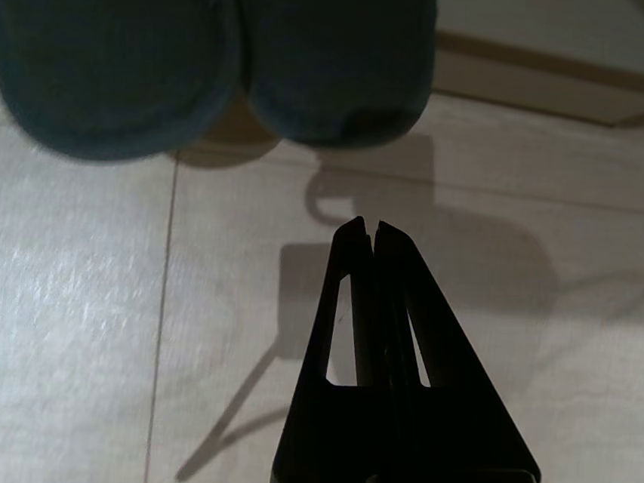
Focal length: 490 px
what is distance of the spot at pixel 202,362 to the camera

10.0 inches

Tell me the distance from the camera to the spot at pixel 342,38.

6.7 inches

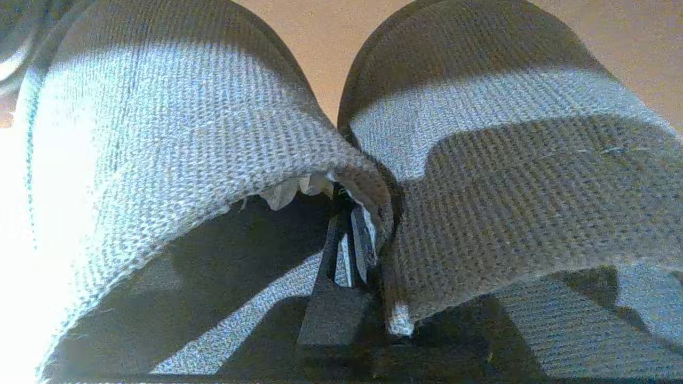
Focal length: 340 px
what is distance of the spot at pixel 286,30 to the camera

10.4 inches

